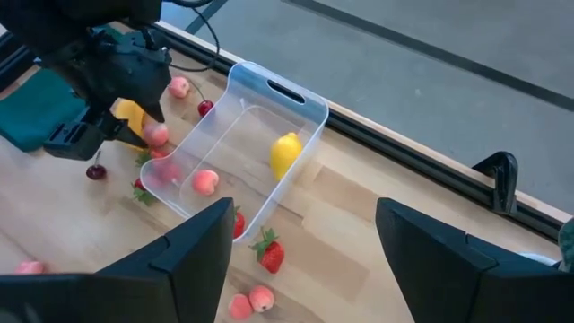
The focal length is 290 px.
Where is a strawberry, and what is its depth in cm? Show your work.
Location: (270, 250)
Opposite edges: (257, 257), (281, 245)
Apparent size = sqrt((281 - 257)^2 + (257 - 245)^2) = 27 px
Physical size: about 3.0 cm
Distance from the camera = focal length * physical size / apparent size = 290 * 3.0 / 27 = 32.2 cm
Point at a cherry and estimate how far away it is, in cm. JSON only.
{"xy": [96, 171], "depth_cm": 38.2}
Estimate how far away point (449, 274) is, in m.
0.069
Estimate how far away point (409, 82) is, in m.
1.379
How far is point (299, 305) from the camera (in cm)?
32.5
